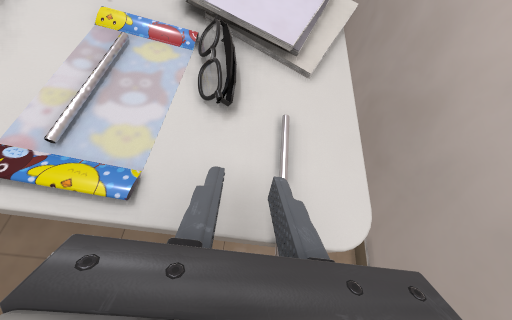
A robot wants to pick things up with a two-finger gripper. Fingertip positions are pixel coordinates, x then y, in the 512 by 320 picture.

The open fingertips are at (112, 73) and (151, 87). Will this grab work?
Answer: No

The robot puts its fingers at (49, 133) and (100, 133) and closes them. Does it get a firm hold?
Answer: No

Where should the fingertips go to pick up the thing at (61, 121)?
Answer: [[81, 78], [109, 85]]

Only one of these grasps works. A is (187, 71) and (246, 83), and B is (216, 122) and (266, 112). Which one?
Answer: A

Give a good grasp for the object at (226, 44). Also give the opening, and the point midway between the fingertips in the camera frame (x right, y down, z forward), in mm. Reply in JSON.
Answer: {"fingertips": [[192, 63], [243, 67]], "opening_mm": 67, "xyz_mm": [-50, -126, 273]}

